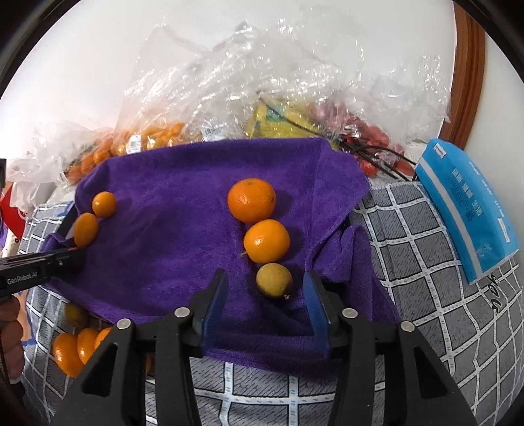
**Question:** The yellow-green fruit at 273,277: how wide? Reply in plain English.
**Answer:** Around 24 mm across.

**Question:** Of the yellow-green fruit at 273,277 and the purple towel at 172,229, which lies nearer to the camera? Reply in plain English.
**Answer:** Going with the yellow-green fruit.

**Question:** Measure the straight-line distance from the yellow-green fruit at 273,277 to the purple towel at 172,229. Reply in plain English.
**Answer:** I'd say 114 mm.

